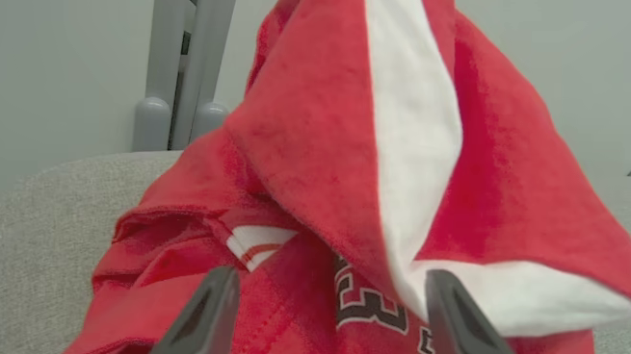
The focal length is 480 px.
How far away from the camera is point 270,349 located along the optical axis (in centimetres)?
12.4

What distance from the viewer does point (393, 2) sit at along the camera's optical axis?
134 millimetres

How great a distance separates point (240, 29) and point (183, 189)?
0.411 meters

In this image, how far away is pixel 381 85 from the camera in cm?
12.5

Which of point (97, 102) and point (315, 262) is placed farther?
point (97, 102)

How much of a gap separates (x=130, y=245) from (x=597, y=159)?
38.97 inches

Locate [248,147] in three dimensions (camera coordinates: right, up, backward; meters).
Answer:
(-0.019, 0.008, -0.134)

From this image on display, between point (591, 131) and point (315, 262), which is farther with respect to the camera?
point (591, 131)

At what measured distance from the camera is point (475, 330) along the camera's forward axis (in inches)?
3.40

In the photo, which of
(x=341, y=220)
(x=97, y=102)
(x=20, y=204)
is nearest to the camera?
(x=341, y=220)

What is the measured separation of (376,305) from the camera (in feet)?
0.431

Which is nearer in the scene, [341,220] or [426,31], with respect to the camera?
[341,220]

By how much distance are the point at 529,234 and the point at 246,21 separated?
18.99 inches

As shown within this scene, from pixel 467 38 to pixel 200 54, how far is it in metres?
0.451

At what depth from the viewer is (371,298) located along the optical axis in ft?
0.435

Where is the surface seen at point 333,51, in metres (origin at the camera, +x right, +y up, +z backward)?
(0.005, 0.033, -0.130)

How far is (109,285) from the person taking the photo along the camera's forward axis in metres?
0.201

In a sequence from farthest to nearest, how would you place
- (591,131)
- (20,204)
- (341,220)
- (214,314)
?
(591,131) > (20,204) > (341,220) > (214,314)

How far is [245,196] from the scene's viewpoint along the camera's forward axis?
168 mm

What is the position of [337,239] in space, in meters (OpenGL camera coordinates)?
(0.005, -0.015, -0.115)

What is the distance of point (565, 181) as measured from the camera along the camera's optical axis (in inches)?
5.43

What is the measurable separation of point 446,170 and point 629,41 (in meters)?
0.818

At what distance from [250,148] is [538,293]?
0.085 meters
